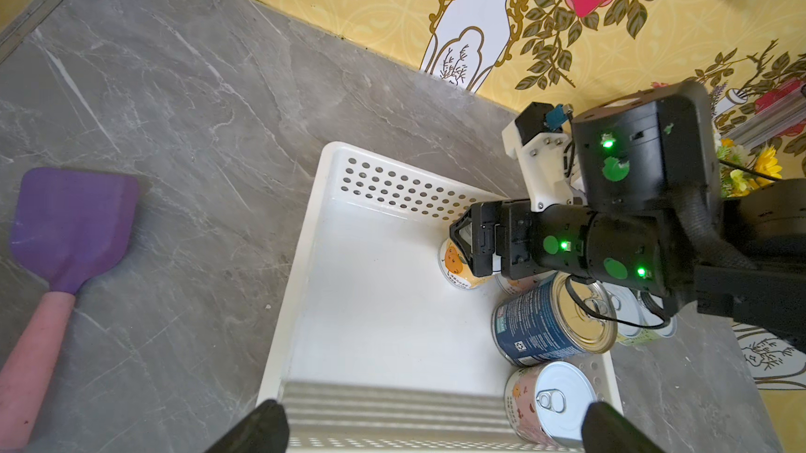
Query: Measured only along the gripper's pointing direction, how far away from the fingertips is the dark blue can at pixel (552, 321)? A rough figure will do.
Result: approximately 18 centimetres
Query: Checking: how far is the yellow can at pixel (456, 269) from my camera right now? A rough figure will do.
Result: approximately 39 centimetres
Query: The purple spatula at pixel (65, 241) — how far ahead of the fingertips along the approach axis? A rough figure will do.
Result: approximately 17 centimetres
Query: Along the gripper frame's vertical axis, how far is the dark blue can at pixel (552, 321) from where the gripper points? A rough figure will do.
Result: down by 12 centimetres
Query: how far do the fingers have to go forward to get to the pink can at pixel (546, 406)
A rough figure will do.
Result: approximately 15 centimetres
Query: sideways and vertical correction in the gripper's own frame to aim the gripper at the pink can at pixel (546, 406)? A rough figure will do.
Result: right by 12 centimetres, then down by 19 centimetres
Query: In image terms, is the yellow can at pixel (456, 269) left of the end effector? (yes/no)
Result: no
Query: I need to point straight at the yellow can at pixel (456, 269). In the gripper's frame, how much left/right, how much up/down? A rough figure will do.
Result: right by 3 centimetres, then down by 12 centimetres
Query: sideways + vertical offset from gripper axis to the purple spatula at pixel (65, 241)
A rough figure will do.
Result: left by 30 centimetres, then down by 3 centimetres
